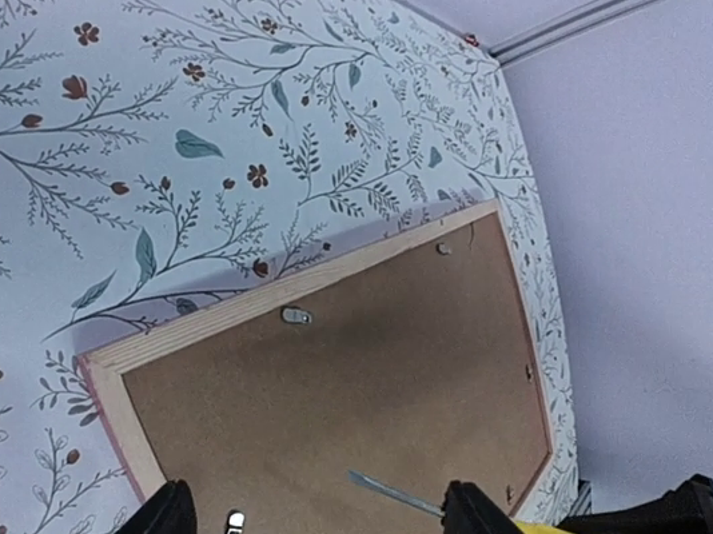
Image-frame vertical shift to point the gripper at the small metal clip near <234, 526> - down
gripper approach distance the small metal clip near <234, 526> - 77 mm
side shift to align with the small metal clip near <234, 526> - 46 mm left
